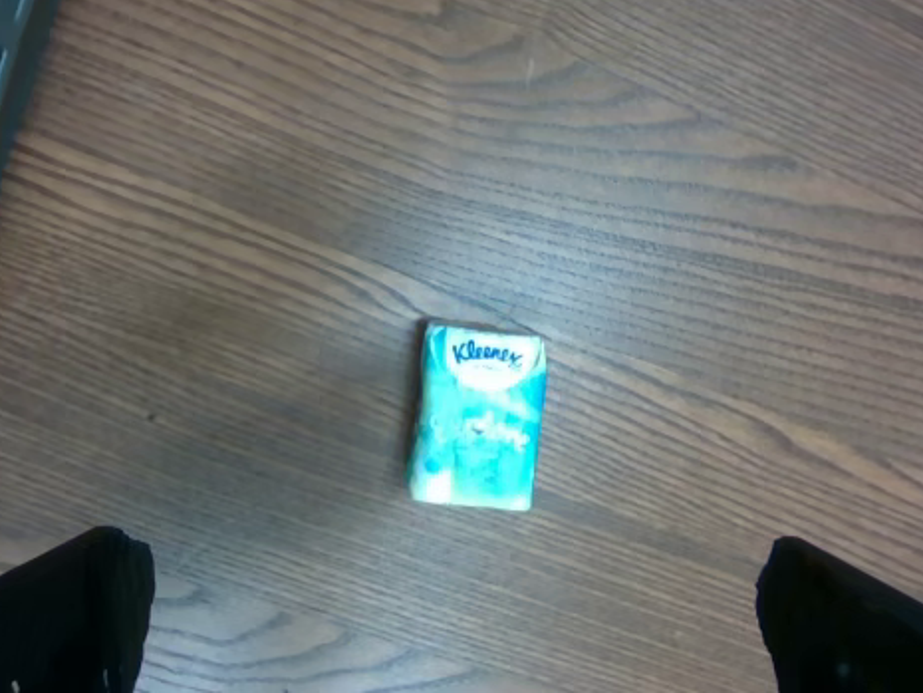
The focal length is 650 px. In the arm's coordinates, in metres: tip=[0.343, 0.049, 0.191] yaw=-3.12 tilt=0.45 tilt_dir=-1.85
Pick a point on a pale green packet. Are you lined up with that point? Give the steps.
Pale green packet: at (475, 453)
Spot straight below the gripper: (385, 400)
Offset right in the image: about 0.036 m
Offset up in the image: about -0.020 m
Image right, in the arm's axes = (cos(yaw), sin(yaw)) = (cos(-3.12), sin(-3.12)) = (-1.000, -0.022)
Image up, in the arm's axes = (-sin(yaw), cos(yaw)) = (0.022, -1.000)
Move = offset right * image right + offset up * image up = 0.036 * (-1.000, -0.022) + (-0.020) * (0.022, -1.000) = (-0.036, 0.019) m
Target = tip + move = (0.343, 0.049) + (-0.036, 0.019) = (0.307, 0.068) m
Distance to move = sqrt((-0.036)^2 + 0.019^2) = 0.041 m
Lined up (within 0.02 m)? 0.041 >= 0.02, so no
